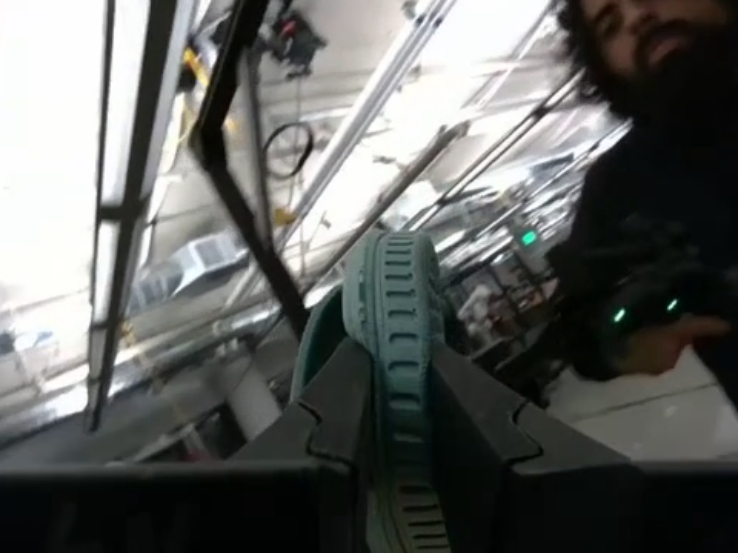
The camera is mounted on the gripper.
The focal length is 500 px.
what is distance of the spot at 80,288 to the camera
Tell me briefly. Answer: In this image, the depth of the spot at 80,288 is roughly 366.8 centimetres.
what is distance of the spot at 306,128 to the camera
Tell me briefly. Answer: In this image, the depth of the spot at 306,128 is roughly 335.7 centimetres.
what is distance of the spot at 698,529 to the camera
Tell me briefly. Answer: In this image, the depth of the spot at 698,529 is roughly 3.7 centimetres.
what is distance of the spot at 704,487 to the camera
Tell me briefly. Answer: In this image, the depth of the spot at 704,487 is roughly 3.6 centimetres.
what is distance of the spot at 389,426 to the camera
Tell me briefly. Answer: In this image, the depth of the spot at 389,426 is roughly 9.2 centimetres.
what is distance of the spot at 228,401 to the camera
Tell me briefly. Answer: In this image, the depth of the spot at 228,401 is roughly 544.4 centimetres.
